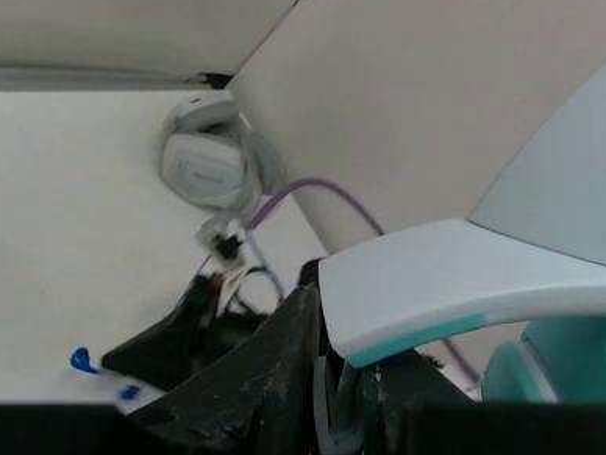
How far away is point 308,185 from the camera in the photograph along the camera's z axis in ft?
3.322

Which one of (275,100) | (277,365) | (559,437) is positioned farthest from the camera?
(275,100)

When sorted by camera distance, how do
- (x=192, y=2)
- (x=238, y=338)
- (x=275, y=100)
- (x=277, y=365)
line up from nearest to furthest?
(x=277, y=365), (x=238, y=338), (x=192, y=2), (x=275, y=100)

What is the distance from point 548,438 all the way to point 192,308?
1.636ft

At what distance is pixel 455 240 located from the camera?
111mm

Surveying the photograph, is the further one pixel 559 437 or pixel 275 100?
pixel 275 100

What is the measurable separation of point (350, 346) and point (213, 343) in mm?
436

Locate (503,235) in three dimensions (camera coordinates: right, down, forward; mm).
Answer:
(36, 1, 109)

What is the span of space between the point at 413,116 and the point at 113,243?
437mm

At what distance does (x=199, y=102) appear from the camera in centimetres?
83.0

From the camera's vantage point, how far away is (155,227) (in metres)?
0.794

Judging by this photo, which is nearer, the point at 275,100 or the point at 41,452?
the point at 41,452

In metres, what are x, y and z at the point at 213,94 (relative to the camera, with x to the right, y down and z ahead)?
(-0.121, -0.181, 0.857)

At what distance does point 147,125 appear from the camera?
2.894 feet

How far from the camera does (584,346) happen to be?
0.373 feet

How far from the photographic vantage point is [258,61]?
1.037 meters

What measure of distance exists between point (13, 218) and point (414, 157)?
51.7cm

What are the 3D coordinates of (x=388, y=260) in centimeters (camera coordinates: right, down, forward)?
(1.6, 0.6, 11.2)

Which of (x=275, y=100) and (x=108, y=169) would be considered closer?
(x=108, y=169)

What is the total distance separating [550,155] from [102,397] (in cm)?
60.7

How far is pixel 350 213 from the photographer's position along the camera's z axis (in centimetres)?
97.1

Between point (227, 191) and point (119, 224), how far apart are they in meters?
0.144

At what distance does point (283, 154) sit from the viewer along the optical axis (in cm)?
103.8
